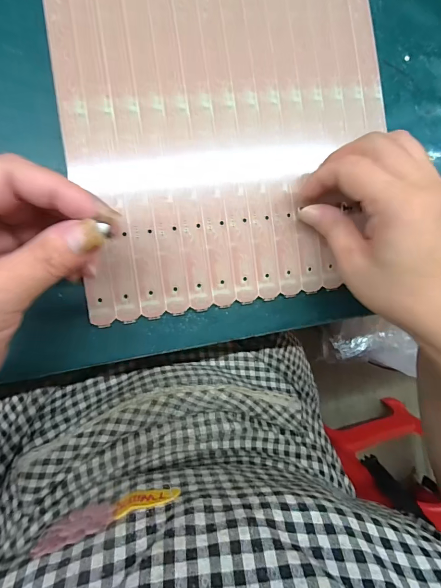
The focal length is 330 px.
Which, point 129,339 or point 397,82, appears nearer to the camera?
point 129,339

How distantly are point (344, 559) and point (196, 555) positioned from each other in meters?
0.07

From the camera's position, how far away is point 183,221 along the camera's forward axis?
0.766ft

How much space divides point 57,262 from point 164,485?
0.474ft

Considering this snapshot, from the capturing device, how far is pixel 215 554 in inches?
6.07

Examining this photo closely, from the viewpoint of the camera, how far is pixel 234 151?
9.26 inches

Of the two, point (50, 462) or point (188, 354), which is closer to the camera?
point (50, 462)

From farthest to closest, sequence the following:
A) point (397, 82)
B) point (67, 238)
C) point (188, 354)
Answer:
point (188, 354) > point (397, 82) > point (67, 238)

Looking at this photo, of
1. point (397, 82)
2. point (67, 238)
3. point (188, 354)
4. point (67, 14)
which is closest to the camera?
point (67, 238)

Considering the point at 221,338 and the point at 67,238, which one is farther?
the point at 221,338

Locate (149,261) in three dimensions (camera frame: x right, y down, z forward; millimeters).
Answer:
(-50, -24, 231)

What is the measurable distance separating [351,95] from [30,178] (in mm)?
241

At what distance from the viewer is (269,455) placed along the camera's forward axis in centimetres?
29.0

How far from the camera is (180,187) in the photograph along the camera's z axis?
0.23 meters

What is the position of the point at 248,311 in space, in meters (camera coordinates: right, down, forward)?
(0.020, 0.012, 0.253)

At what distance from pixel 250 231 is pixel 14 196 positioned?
0.506 feet

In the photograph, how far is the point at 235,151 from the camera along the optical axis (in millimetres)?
235

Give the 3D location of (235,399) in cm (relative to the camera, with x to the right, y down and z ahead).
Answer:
(1.3, 9.6, 31.3)

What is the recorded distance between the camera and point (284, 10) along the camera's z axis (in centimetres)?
23.8

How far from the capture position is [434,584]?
6.45 inches

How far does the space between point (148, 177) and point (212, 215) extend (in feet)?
0.17

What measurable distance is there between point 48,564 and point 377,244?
22.6 cm

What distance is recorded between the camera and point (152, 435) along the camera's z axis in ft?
0.90
